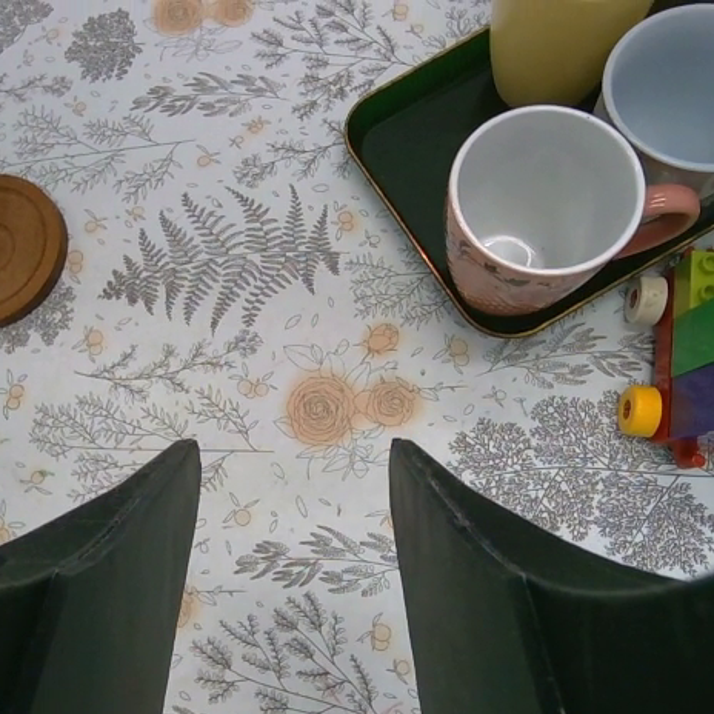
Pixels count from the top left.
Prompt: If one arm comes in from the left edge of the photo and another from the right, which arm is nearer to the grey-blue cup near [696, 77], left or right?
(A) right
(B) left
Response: A

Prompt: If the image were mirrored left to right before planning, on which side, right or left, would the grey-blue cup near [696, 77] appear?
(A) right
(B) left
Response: B

